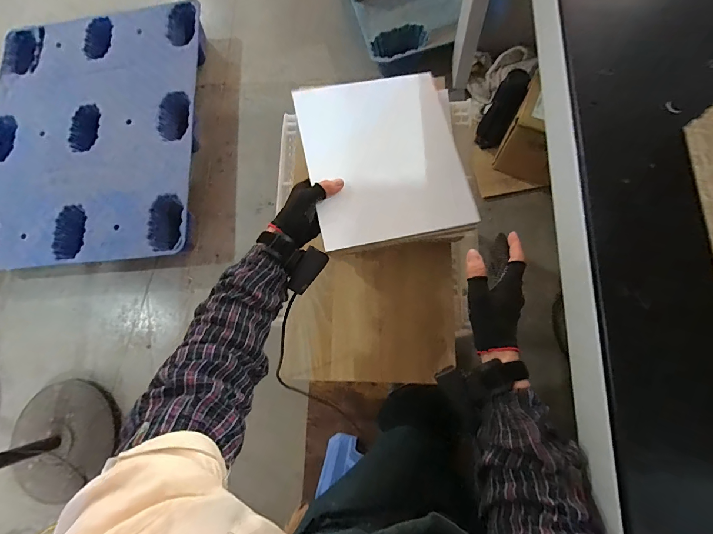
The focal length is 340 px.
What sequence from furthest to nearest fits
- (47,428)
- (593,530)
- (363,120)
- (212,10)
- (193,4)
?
(212,10) → (193,4) → (47,428) → (363,120) → (593,530)

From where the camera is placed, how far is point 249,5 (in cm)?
175.1

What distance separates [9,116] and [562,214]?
217.5cm

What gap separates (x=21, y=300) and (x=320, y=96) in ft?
5.747

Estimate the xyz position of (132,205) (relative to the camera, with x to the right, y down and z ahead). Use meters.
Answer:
(-0.882, -0.242, 1.329)

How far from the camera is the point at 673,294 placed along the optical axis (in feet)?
1.496

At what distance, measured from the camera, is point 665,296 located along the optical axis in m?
0.468

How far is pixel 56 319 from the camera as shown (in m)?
1.500

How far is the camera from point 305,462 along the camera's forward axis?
111.3 centimetres

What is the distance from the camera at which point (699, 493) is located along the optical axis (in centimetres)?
35.4

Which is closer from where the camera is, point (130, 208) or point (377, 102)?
point (377, 102)

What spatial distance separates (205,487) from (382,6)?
174.6 centimetres

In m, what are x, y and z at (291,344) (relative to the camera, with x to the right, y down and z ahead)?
(-0.119, 0.142, 0.617)

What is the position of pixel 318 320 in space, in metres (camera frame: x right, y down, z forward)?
(-0.069, 0.098, 0.617)

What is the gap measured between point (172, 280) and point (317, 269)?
1.162 metres

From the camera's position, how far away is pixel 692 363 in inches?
15.81

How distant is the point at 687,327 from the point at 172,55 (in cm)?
189.0

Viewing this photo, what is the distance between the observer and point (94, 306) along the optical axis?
1.416 metres

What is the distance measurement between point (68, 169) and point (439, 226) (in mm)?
1608

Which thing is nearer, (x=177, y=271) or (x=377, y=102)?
(x=377, y=102)

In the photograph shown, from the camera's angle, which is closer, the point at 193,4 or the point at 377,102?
the point at 377,102

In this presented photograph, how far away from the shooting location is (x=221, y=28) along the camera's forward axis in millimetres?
1665

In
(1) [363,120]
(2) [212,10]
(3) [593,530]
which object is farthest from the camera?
(2) [212,10]
